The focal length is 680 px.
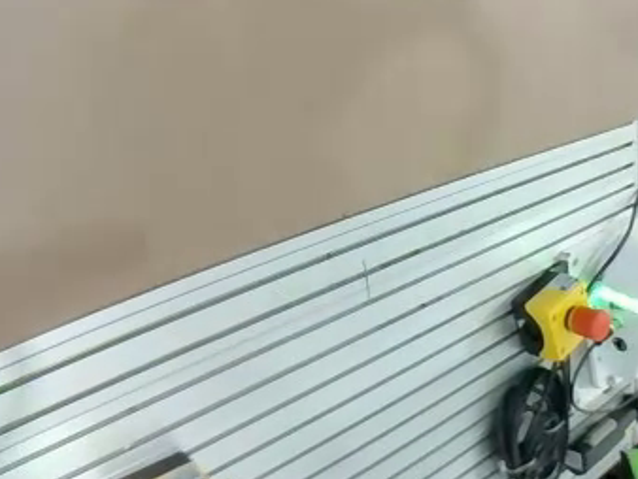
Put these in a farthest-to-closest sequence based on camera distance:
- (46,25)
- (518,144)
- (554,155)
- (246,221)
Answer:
(554,155) > (518,144) > (246,221) > (46,25)

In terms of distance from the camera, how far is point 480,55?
1.590ft

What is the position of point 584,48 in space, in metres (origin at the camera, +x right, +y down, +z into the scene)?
(0.226, -0.171, 0.552)

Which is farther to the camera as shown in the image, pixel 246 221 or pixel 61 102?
pixel 246 221

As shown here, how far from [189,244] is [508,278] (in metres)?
0.48

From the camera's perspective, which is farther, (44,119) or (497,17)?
(497,17)

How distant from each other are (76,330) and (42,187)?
0.19 m

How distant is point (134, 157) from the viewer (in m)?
0.36

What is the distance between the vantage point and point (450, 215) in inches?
27.28

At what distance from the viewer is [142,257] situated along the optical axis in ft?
1.22

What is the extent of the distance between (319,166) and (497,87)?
0.17 m

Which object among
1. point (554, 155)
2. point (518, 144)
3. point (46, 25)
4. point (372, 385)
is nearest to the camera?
point (46, 25)

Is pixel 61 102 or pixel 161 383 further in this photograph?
pixel 161 383

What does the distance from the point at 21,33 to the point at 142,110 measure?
79 mm

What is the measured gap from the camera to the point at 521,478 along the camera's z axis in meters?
0.80

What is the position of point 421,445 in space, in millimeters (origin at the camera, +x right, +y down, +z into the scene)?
(112, 231, 738)

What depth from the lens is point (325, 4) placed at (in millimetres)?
405

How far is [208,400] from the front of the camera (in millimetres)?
575

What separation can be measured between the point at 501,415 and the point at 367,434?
198mm

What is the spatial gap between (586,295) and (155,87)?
585 millimetres

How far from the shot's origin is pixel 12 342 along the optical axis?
1.112 ft

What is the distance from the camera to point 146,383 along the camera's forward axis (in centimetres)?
53.9

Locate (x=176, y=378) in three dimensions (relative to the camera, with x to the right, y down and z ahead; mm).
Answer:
(-120, 112, 554)
